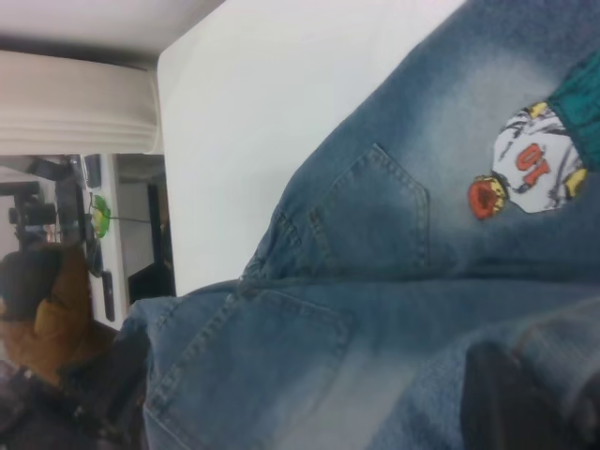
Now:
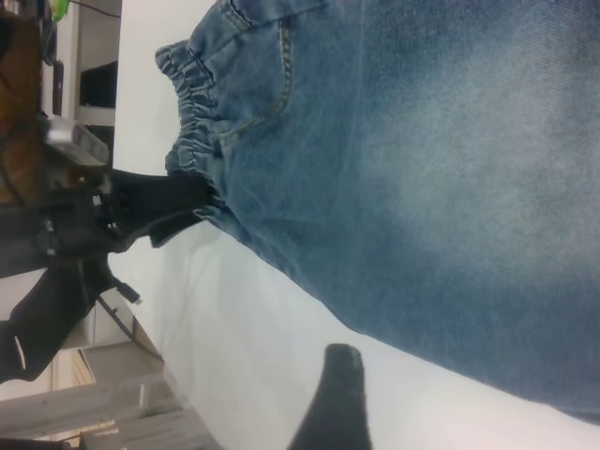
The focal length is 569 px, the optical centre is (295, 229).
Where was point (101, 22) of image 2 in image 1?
[139, 228]
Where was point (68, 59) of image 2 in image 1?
[115, 267]
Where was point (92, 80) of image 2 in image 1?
[140, 282]
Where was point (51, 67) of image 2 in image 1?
[99, 279]
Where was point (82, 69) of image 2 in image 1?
[128, 275]
